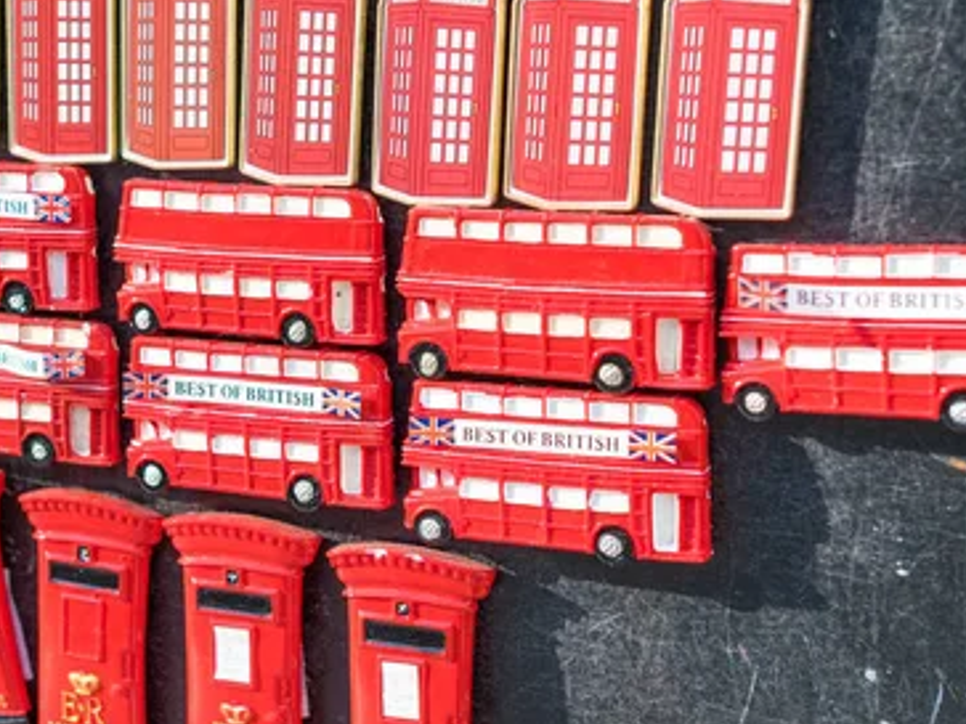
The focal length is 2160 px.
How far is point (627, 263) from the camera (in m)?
0.476
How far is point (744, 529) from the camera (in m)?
0.489
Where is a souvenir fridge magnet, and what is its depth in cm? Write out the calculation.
Position in the image: (558, 298)
Edges: (399, 285), (712, 308)
Span in the image = √((712 − 399)² + (308 − 285)²) = 314 px
Physical span ≈ 7.0 cm
Depth = focal length × physical span / span in the image = 2160 × 7.0 / 314 = 48.2 cm
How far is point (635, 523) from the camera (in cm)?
48.6
